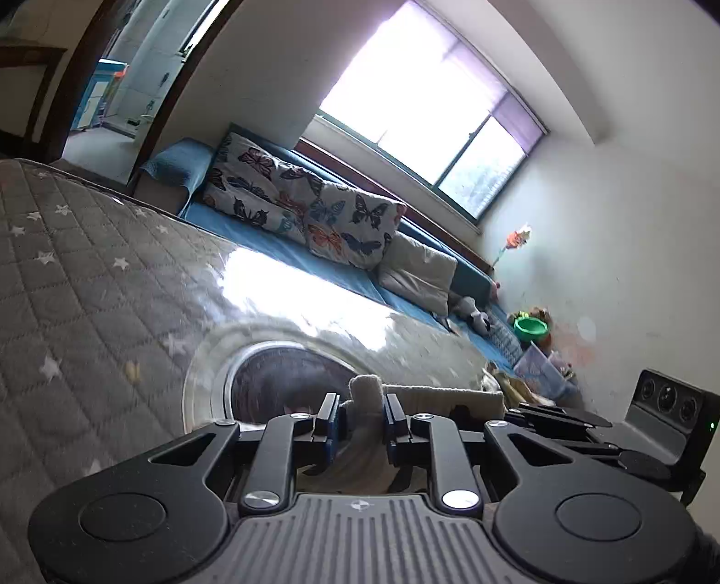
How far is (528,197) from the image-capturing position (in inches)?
108.87

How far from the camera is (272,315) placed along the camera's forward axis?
43.7 centimetres

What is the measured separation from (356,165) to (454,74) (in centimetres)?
122.9

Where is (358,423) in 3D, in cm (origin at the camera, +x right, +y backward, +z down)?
(-0.1, -12.1, 4.9)

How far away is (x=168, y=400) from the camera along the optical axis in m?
0.233

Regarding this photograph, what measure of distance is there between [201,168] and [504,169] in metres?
2.782

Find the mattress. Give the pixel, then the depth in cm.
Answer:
(84, 294), 25.2 cm

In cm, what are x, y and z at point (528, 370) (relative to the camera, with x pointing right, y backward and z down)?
(109.6, -198.7, 49.0)

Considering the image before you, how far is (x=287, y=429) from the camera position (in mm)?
87

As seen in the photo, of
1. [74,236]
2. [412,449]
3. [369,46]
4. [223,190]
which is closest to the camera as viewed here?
[412,449]

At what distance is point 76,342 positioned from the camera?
209mm

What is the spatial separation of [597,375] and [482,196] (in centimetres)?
198.7

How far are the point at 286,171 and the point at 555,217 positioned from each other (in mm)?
2136

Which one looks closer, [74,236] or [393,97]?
[74,236]

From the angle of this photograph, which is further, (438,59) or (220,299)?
(438,59)

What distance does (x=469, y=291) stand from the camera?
8.210 ft

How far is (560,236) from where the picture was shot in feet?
7.757

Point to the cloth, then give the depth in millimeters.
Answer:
(366, 395), 123 millimeters

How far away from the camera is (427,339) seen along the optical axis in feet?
2.351
